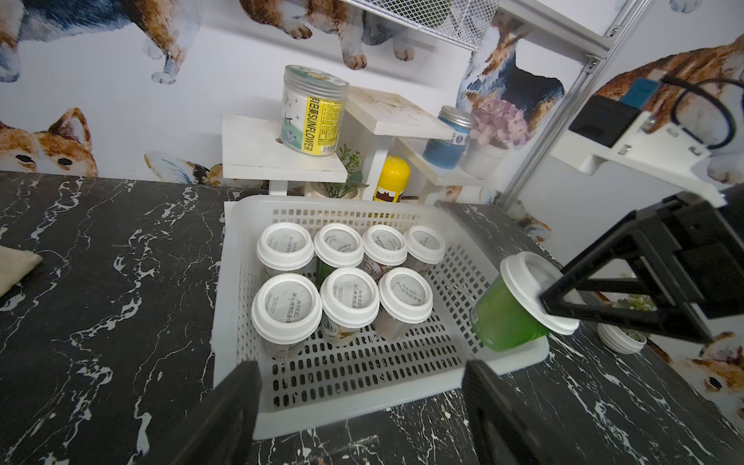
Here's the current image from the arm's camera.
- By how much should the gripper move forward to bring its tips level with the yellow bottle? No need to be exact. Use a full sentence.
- Along the gripper's pointing direction, the yellow bottle lies ahead of the fingertips by 411 millimetres.
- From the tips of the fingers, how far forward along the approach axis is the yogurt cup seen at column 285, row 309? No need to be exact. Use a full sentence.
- Moving straight along its axis, the tool tip reaches the level of the yogurt cup seen at column 285, row 309 after 138 millimetres.
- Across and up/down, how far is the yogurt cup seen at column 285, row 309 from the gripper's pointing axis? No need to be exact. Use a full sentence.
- Aligning the claw with the yogurt cup seen at column 285, row 309 in the gripper frame takes 80 millimetres to the left and 100 millimetres down.
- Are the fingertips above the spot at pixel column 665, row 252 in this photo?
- No.
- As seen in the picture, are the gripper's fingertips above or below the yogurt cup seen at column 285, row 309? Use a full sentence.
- In the picture, the gripper's fingertips are below the yogurt cup seen at column 285, row 309.
